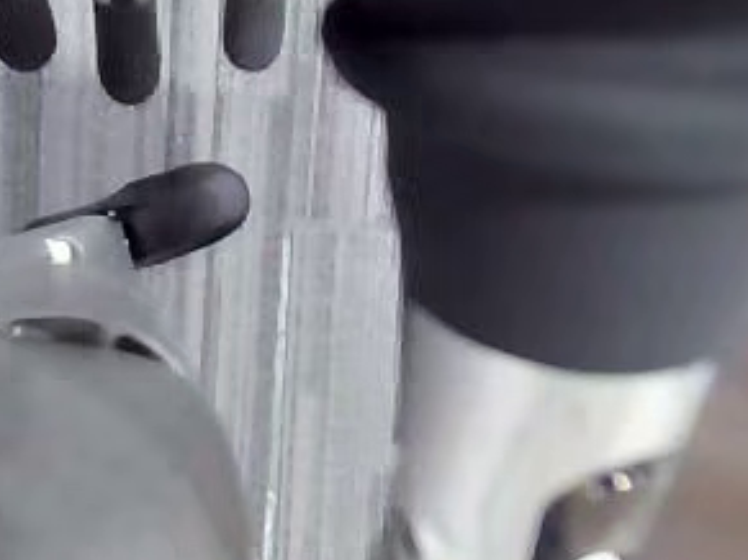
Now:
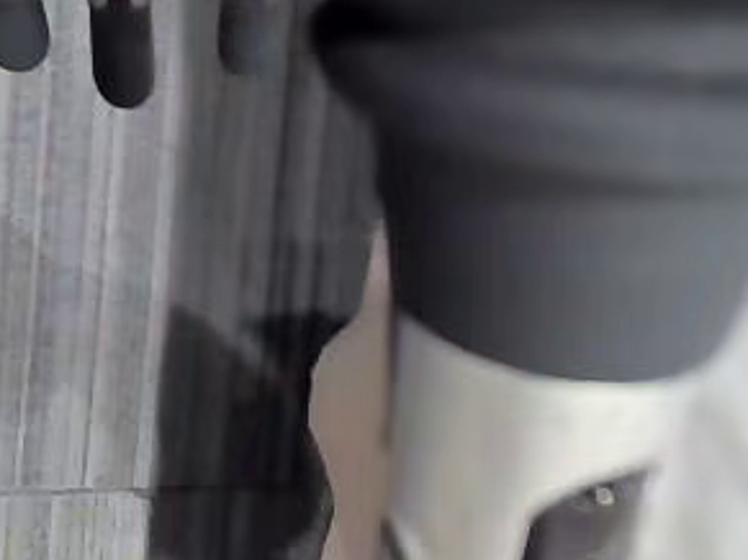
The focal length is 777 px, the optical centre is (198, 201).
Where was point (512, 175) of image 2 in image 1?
on the gripper
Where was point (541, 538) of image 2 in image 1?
on the gripper
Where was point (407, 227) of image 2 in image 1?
on the gripper
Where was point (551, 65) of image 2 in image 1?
on the gripper
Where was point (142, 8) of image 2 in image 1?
on the gripper
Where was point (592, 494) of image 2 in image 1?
on the gripper
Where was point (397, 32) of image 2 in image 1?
on the gripper
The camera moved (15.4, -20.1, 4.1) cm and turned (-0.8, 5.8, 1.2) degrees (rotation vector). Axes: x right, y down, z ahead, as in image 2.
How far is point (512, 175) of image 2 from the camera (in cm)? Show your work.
In image 1: it moves with the camera, so can't triangulate
Depth ~ 5.7 cm
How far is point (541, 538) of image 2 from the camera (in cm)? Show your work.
In image 1: it moves with the camera, so can't triangulate
Depth ~ 6.6 cm
